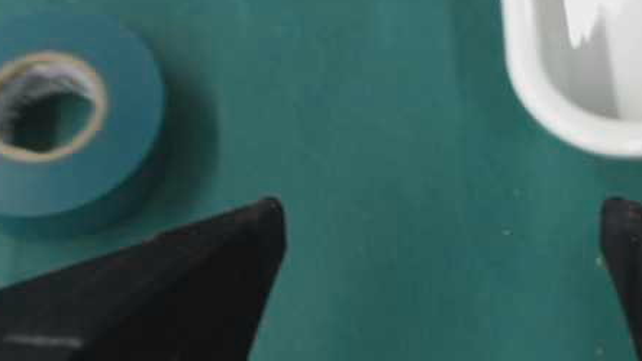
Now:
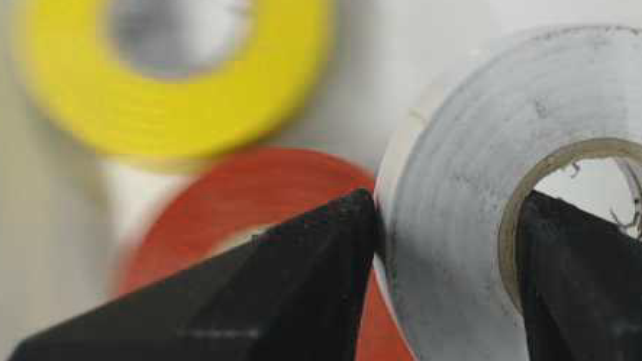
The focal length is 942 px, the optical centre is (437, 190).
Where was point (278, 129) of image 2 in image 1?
out of view
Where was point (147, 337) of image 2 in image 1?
on the gripper
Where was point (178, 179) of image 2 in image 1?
out of view
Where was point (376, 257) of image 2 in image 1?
on the gripper
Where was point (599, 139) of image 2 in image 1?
out of view
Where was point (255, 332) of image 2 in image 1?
on the gripper
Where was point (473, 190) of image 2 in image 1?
out of view
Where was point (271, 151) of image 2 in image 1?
out of view
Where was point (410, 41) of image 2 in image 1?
out of view
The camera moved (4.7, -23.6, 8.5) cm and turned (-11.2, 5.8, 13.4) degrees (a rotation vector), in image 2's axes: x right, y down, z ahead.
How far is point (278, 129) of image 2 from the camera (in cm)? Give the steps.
Match in image 1: out of view, so can't triangulate
Depth by eye: about 24.3 cm
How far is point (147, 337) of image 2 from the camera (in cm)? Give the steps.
Match in image 1: it moves with the camera, so can't triangulate
Depth by eye: about 9.0 cm
